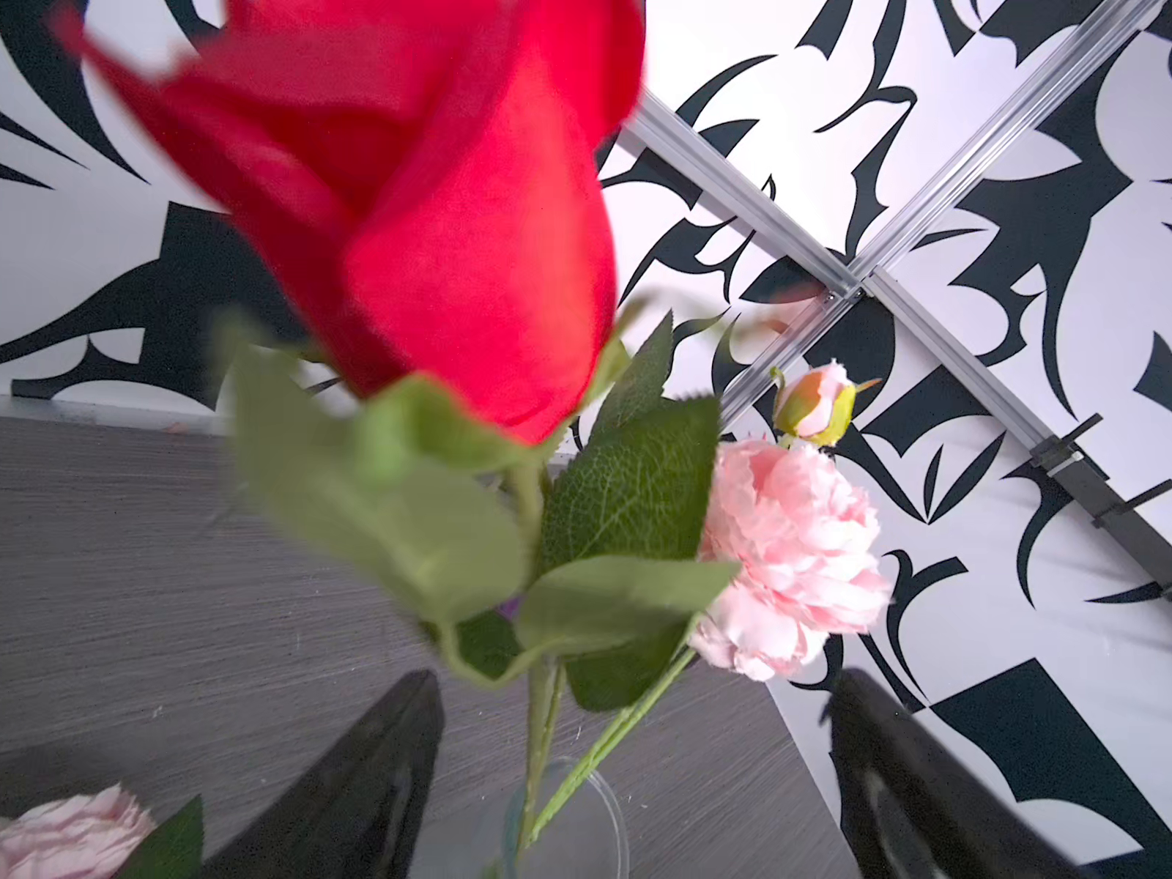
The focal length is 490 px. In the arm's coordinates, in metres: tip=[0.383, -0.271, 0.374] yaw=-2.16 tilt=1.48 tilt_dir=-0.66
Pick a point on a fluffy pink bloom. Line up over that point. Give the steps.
Fluffy pink bloom: pixel (77, 837)
Going straight down, the gripper lands: below the picture
Error right in the picture ≈ -0.094 m
Error up in the picture ≈ 0.044 m
Picture right, in the arm's axes = (cos(yaw), sin(yaw)) = (cos(-2.16), sin(-2.16)) = (-0.556, -0.831)
Picture up, in the arm's axes = (-sin(yaw), cos(yaw)) = (0.831, -0.556)
Move = error right * picture right + error up * picture up = -0.094 * (-0.556, -0.831) + 0.044 * (0.831, -0.556) = (0.089, 0.054) m
Goal = tip + move = (0.383, -0.271) + (0.089, 0.054) = (0.472, -0.217) m
Distance to move = sqrt(0.089^2 + 0.054^2) = 0.104 m
Lined up before moving (within 0.02 m)? 0.104 >= 0.02, so no
